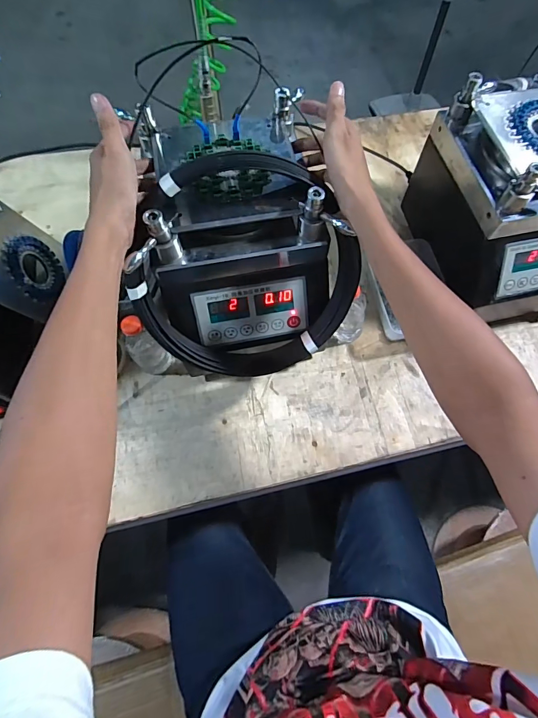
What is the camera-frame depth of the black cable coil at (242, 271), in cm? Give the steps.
Opposite edges: (124, 266), (361, 266)
Real span across the line of sight: about 29.1 cm
Span in pixels = 361 - 124 = 237 px
Focal length: about 390 px
Depth = focal length * real span / span in pixels = 390 * 29.1 / 237 = 47.9 cm
